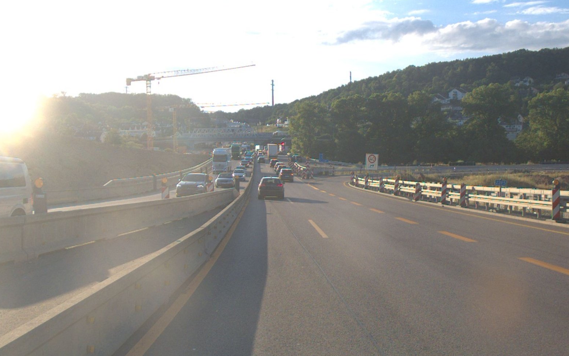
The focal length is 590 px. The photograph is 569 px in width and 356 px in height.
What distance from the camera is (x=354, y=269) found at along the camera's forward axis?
10.3 meters

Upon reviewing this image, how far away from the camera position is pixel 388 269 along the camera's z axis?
1022 cm

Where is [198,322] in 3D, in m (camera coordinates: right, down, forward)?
(-0.93, 1.50, 6.41)

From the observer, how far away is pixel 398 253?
1246 centimetres

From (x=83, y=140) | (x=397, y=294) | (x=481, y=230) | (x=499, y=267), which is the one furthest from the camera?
(x=83, y=140)

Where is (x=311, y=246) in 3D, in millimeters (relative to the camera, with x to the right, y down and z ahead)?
(631, 1541, 13861)

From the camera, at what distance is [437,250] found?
521 inches

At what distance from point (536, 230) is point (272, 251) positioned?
9.90 metres

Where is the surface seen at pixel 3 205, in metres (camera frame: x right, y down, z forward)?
(-6.78, 0.63, 14.29)

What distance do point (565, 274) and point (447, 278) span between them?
81.5 inches

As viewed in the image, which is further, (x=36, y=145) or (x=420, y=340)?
(x=36, y=145)

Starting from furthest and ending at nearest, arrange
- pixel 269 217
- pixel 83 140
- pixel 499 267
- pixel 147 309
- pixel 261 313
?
pixel 83 140 → pixel 269 217 → pixel 499 267 → pixel 261 313 → pixel 147 309

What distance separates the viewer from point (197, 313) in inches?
269

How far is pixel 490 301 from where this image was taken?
7570 mm

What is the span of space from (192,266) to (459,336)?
4871 millimetres

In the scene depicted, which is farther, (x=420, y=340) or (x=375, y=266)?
(x=375, y=266)

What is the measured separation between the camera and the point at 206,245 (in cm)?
1137

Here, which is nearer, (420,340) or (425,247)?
(420,340)

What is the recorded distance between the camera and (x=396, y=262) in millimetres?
11204

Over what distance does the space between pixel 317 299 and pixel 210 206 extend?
797 inches

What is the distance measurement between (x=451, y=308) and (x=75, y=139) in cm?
6563

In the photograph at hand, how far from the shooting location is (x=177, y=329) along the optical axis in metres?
6.12

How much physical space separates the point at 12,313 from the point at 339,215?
59.9ft
